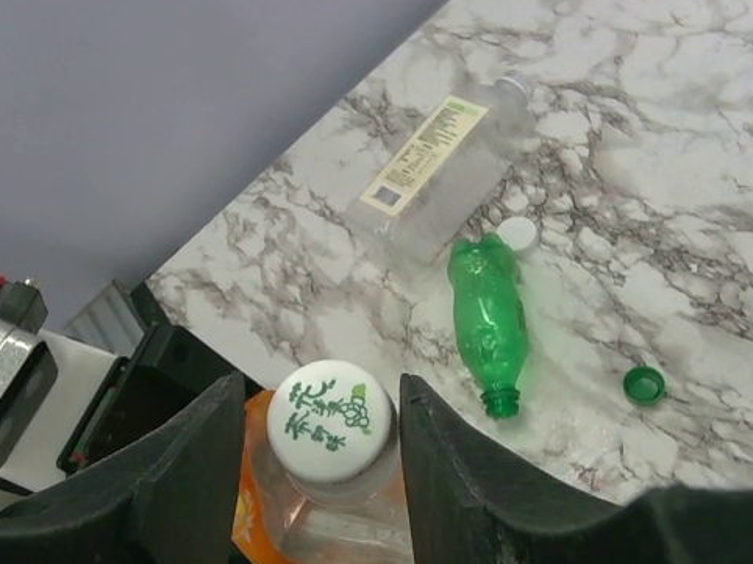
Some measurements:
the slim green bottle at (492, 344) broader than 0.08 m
No
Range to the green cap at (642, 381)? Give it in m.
Estimated at 0.478 m.
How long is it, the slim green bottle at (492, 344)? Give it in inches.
My estimate is 5.9 in.
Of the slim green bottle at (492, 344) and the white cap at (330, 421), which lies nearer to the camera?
The white cap sits closer.
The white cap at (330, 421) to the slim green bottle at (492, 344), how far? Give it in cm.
Just about 38.3 cm.
